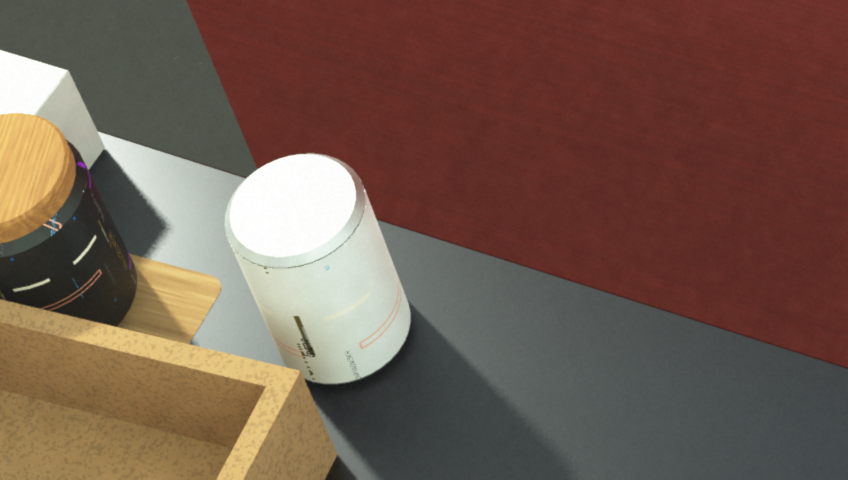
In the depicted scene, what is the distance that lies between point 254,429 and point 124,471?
0.403ft

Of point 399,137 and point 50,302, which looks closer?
point 50,302

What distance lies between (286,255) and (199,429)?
123mm

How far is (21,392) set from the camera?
1.622 m

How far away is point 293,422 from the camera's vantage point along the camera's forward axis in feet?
4.931

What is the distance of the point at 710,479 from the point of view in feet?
4.903

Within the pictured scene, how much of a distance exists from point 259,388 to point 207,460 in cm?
8.4

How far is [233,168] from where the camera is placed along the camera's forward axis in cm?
282.0

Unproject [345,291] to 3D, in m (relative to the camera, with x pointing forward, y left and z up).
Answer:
(1.526, 0.040, -0.026)

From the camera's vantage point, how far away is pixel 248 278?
153.3 centimetres

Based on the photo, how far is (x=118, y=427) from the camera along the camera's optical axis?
62.84 inches

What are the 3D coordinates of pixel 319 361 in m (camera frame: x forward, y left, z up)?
(1.565, 0.055, -0.063)

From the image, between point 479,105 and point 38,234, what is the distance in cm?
63.3

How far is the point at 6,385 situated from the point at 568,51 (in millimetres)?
557

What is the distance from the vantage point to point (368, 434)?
5.117 feet

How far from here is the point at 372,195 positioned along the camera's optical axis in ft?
7.630

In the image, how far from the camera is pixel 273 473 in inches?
58.81

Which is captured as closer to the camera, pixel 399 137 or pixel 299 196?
pixel 299 196

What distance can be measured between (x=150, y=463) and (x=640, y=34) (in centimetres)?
54.7

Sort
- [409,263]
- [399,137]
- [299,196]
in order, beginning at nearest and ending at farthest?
1. [299,196]
2. [409,263]
3. [399,137]

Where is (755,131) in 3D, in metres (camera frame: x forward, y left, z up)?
(1.987, -0.220, 0.072)

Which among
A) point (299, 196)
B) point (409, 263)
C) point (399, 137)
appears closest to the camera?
point (299, 196)
